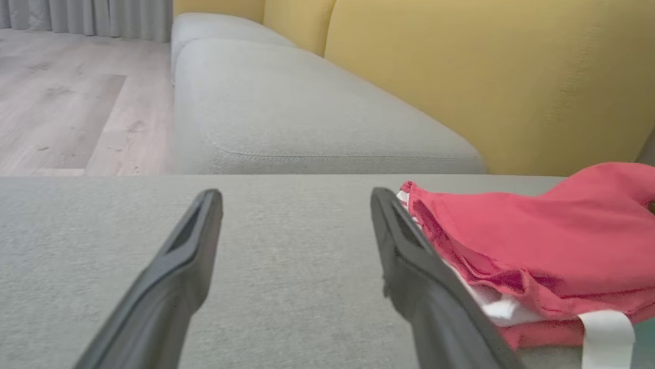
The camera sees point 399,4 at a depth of 1120 mm.
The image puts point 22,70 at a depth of 1784 mm.
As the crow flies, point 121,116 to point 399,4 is 1144 mm.
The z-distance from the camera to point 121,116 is 1457 mm.
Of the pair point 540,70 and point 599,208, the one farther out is point 540,70.
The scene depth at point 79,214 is 282 mm.
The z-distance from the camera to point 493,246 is 269 mm.
